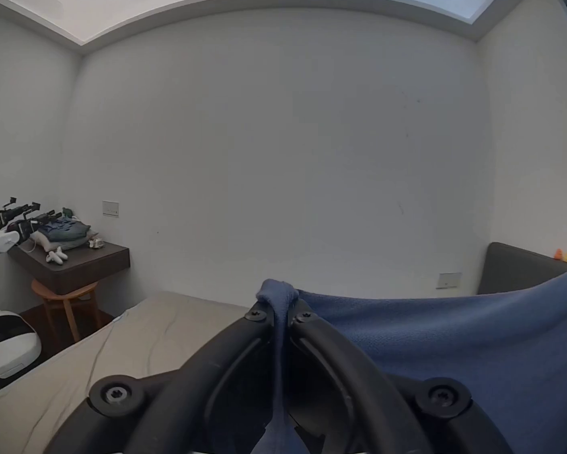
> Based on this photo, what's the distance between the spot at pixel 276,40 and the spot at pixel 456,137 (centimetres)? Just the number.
117.0
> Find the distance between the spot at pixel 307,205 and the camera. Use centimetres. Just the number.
113.1
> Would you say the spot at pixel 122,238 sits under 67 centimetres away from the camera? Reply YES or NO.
NO
